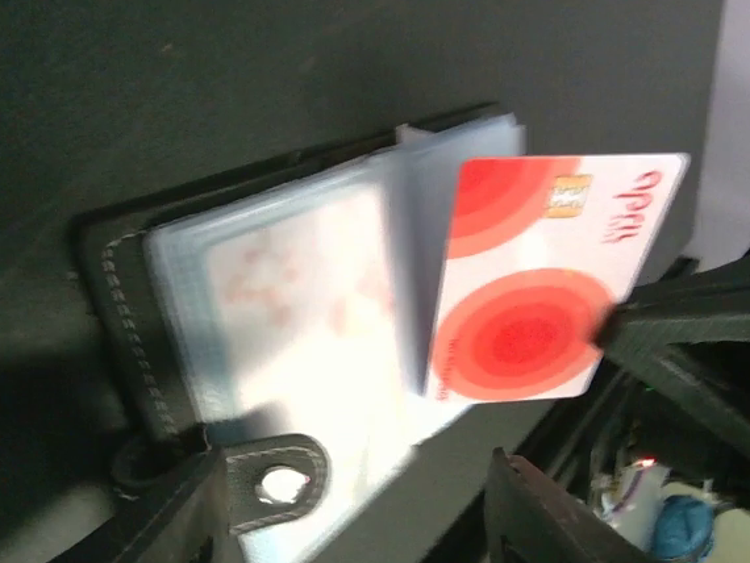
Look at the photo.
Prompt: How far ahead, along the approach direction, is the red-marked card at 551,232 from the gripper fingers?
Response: Roughly 4.9 centimetres.

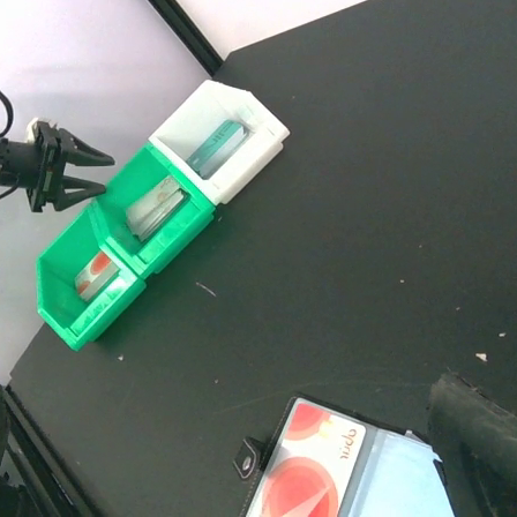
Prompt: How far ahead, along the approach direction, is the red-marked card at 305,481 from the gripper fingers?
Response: Roughly 12.0 centimetres.

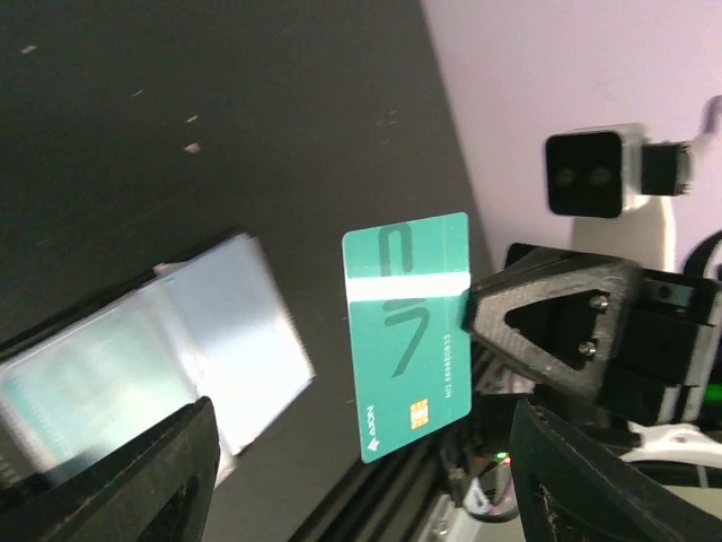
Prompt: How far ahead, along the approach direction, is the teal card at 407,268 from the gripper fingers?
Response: Roughly 6.9 centimetres.

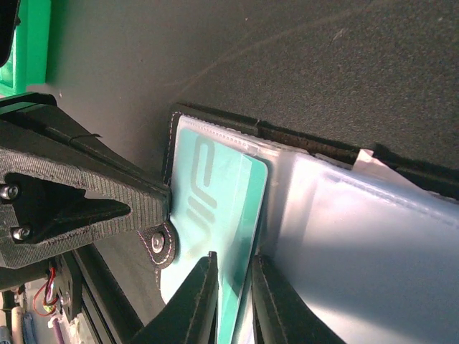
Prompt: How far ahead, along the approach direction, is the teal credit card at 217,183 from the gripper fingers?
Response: Roughly 1.9 centimetres.

